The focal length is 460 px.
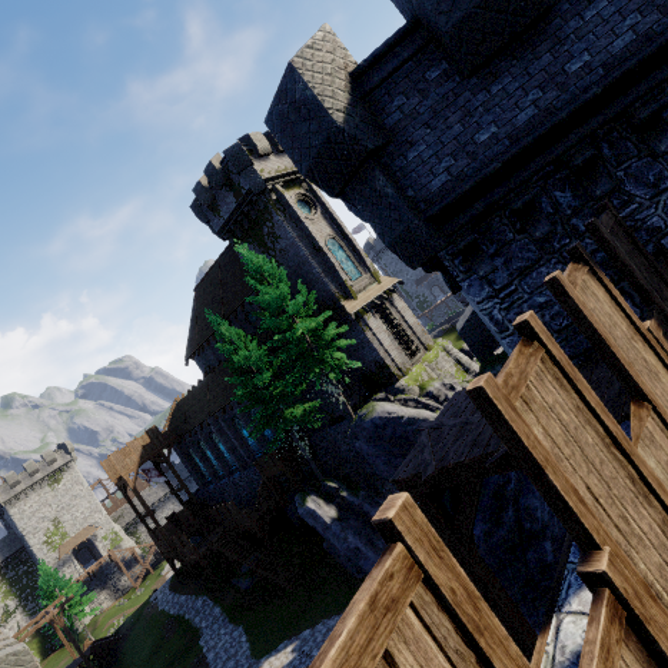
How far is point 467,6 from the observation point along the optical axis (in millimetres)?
5954

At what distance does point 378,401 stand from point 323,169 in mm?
22949

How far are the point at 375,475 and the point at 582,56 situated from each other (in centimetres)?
2690

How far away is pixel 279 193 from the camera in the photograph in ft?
105

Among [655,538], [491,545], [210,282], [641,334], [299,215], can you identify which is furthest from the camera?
[210,282]

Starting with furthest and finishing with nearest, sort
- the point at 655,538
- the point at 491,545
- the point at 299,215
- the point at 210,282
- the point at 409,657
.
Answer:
the point at 210,282 → the point at 299,215 → the point at 491,545 → the point at 655,538 → the point at 409,657

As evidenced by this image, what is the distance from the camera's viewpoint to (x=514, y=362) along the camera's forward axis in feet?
9.99

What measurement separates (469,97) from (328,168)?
235cm

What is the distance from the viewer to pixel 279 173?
32.5 m

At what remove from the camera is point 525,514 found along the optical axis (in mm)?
9325

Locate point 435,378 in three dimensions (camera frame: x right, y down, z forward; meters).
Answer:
(7.17, 3.02, 33.18)

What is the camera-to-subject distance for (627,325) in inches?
181

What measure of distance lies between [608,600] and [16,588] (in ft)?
268

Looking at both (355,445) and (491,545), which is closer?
(491,545)

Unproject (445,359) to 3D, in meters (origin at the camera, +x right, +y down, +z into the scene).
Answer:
(8.27, 1.78, 34.75)

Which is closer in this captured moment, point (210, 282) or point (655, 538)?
point (655, 538)

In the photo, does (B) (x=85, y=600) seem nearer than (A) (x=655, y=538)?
No

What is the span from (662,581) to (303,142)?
6714mm

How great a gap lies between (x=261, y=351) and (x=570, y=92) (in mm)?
24862

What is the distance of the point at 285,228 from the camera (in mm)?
31807

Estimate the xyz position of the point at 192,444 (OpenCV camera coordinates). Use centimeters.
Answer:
(-1442, 1096, 4682)

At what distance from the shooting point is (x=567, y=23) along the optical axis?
6.21m

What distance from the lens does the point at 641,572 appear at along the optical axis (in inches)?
112
